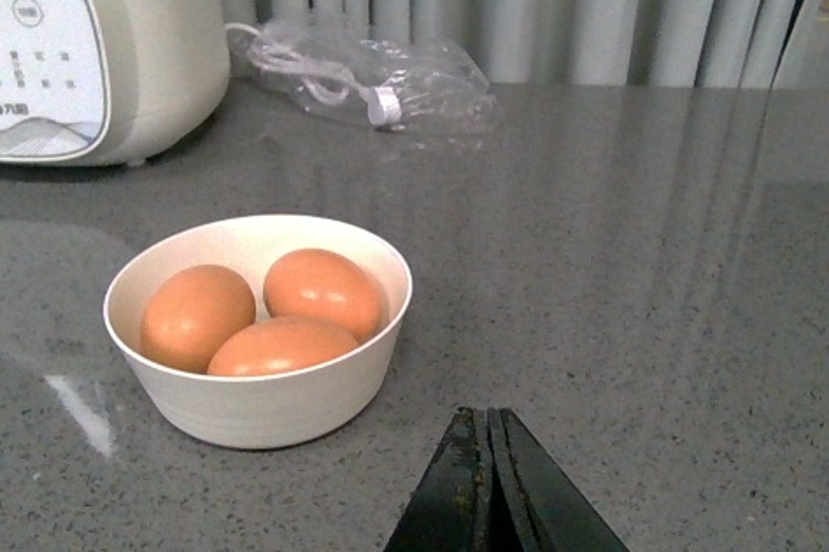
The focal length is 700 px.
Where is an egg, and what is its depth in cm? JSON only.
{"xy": [311, 281], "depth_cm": 29.0}
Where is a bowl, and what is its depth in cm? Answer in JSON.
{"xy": [244, 412], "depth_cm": 23.8}
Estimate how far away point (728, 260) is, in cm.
39.8
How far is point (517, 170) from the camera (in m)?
0.509
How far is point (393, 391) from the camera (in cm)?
29.4
